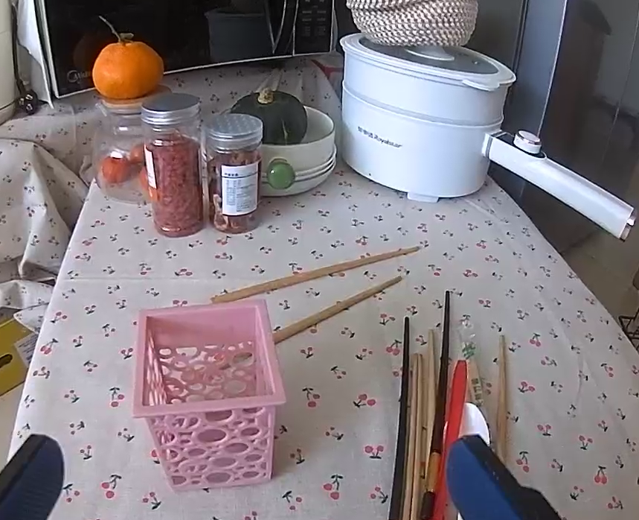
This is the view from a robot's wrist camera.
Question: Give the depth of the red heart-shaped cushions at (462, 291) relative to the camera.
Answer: red heart-shaped cushions not visible

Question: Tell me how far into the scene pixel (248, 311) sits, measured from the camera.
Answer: 25.7 centimeters

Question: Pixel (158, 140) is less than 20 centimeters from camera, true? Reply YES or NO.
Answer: NO

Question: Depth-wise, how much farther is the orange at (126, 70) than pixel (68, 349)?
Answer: 10.4 centimeters

